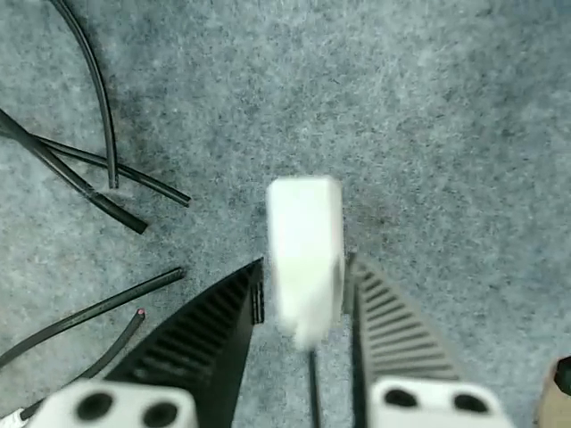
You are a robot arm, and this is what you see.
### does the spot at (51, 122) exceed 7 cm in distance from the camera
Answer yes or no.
yes

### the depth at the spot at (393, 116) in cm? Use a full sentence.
From the lens, the spot at (393, 116) is about 14.9 cm away.

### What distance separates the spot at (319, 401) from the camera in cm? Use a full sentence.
Measured from the camera, the spot at (319, 401) is 20.9 cm away.

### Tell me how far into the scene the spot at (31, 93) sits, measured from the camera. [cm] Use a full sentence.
The z-distance from the camera to the spot at (31, 93) is 15.9 cm.

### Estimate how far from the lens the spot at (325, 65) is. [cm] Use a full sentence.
The z-distance from the camera to the spot at (325, 65) is 14.4 cm.

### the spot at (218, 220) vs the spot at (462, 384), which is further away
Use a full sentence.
Of the spot at (218, 220) and the spot at (462, 384), the more distant from the viewpoint is the spot at (218, 220).

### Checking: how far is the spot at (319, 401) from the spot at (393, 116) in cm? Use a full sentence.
The vector from the spot at (319, 401) to the spot at (393, 116) has a length of 14.7 cm.

